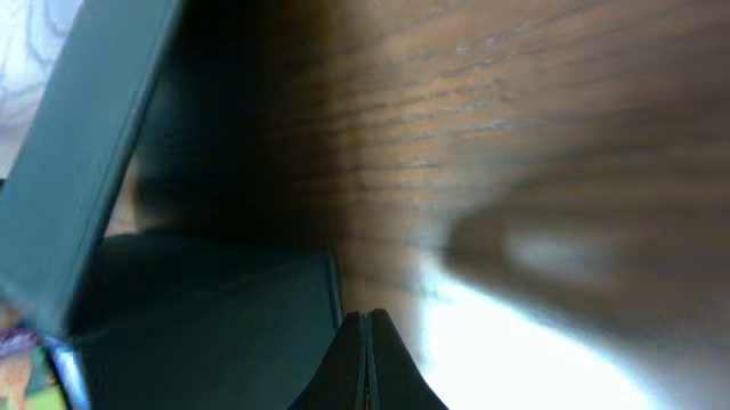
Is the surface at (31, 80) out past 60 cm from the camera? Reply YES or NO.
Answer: NO
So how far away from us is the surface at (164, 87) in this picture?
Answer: approximately 21 cm
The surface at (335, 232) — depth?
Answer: approximately 14 cm
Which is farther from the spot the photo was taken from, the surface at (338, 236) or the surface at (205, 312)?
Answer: the surface at (338, 236)
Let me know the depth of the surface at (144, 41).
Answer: approximately 10 cm
